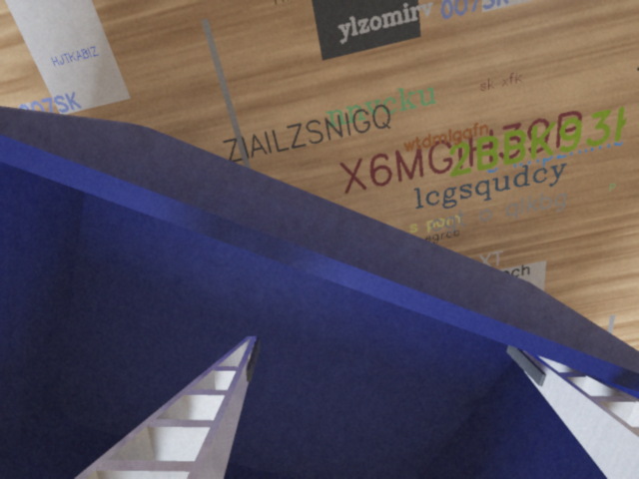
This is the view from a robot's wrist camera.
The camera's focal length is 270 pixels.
Estimate depth: the bin near (326,346).
Roughly 5.4 inches.

Give me the range from the camera to the spot at pixel (561,118).
Roughly 4.2 inches.

Depth to the spot at pixel (626,65), please.
Roughly 4.0 inches.

What's the z-distance of the spot at pixel (82,197) from the camera?
Roughly 4.4 inches.

Say which is nearer to the lens: the spot at pixel (167,70) or the spot at pixel (294,331).
The spot at pixel (167,70).

